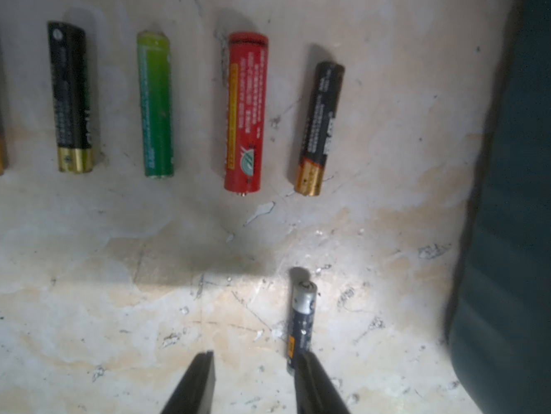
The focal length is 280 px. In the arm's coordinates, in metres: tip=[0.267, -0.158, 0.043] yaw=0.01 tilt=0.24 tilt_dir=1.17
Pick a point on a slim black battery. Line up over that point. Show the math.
Slim black battery: pixel (303, 299)
Spot straight below the gripper: (255, 310)
Gap right in the picture: about 0.019 m
Gap up in the picture: about 0.010 m
Picture right, in the arm's axes = (cos(yaw), sin(yaw)) = (cos(0.01), sin(0.01)) = (1.000, 0.010)
Picture up, in the arm's axes = (-sin(yaw), cos(yaw)) = (-0.010, 1.000)
Move = gap right * picture right + gap up * picture up = 0.019 * (1.000, 0.010) + 0.010 * (-0.010, 1.000) = (0.019, 0.010) m
Target = tip + move = (0.267, -0.158) + (0.019, 0.010) = (0.286, -0.148) m
Length of the move = sqrt(0.019^2 + 0.010^2) = 0.021 m
Lined up already (within 0.02 m)? 0.021 >= 0.02, so no
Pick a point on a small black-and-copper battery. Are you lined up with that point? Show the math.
Small black-and-copper battery: pixel (322, 109)
Spot straight below the gripper: (255, 310)
Gap right in the picture: about 0.023 m
Gap up in the picture: about 0.080 m
Picture right, in the arm's axes = (cos(yaw), sin(yaw)) = (cos(0.01), sin(0.01)) = (1.000, 0.010)
Picture up, in the arm's axes = (-sin(yaw), cos(yaw)) = (-0.010, 1.000)
Move = gap right * picture right + gap up * picture up = 0.023 * (1.000, 0.010) + 0.080 * (-0.010, 1.000) = (0.022, 0.080) m
Target = tip + move = (0.267, -0.158) + (0.022, 0.080) = (0.289, -0.078) m
Length of the move = sqrt(0.022^2 + 0.080^2) = 0.083 m
Lined up (within 0.02 m)? 0.083 >= 0.02, so no
